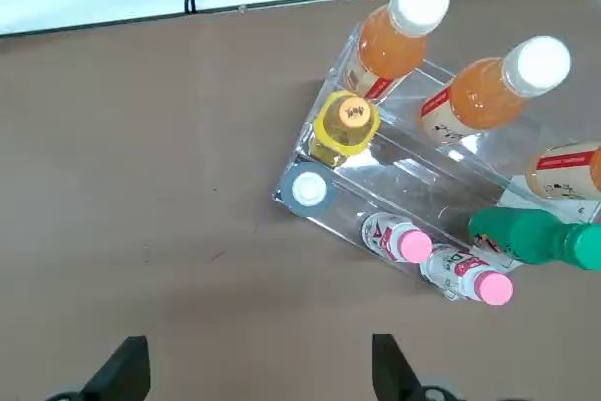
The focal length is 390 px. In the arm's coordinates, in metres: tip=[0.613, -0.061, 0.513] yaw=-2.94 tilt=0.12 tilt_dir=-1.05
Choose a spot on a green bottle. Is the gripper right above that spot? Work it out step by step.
Green bottle: at (534, 236)
Spot straight below the gripper: (292, 234)
Error right in the picture ≈ 0.271 m
Error up in the picture ≈ 0.015 m
Picture right, in the arm's axes = (cos(yaw), sin(yaw)) = (cos(-2.94), sin(-2.94)) = (-0.980, -0.200)
Picture up, in the arm's axes = (-sin(yaw), cos(yaw)) = (0.200, -0.980)
Move = error right × picture right + error up × picture up = 0.271 × (-0.980, -0.200) + 0.015 × (0.200, -0.980) = (-0.263, -0.069) m
Goal = tip + move = (0.613, -0.061) + (-0.263, -0.069) = (0.350, -0.130) m
Length of the move = √((-0.263)² + (-0.069)²) = 0.272 m
Lined up (within 0.02 m)? 0.272 ≥ 0.02, so no
